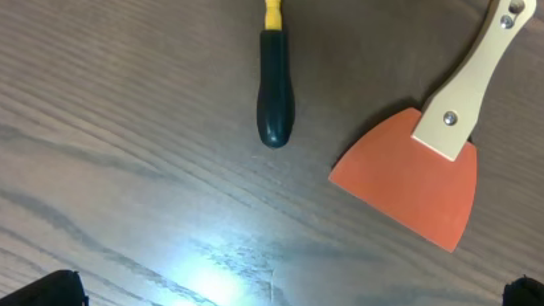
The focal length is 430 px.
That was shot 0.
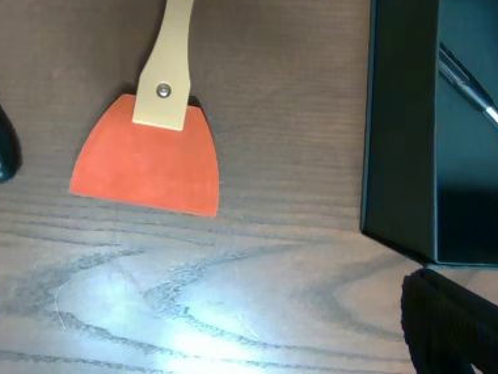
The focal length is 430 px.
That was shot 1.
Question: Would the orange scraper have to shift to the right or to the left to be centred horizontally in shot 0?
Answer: left

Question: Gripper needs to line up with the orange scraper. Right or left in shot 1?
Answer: left

